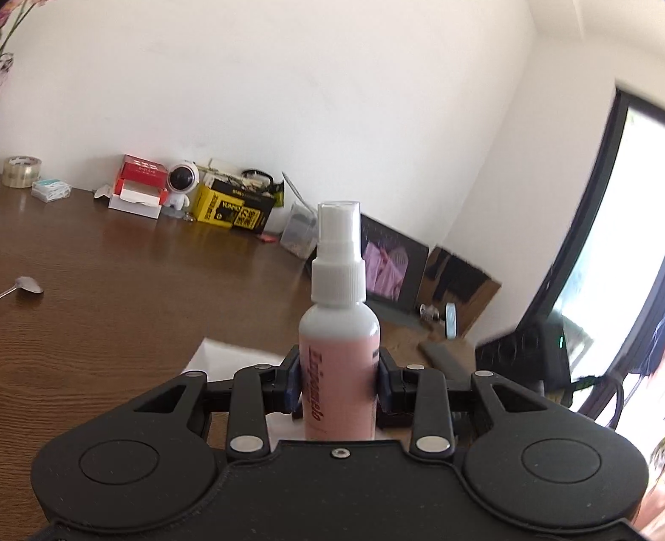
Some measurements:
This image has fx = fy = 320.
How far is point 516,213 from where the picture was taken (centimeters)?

130

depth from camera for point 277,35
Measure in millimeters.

645

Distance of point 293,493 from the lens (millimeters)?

46

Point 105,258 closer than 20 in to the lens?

yes

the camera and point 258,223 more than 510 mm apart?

yes

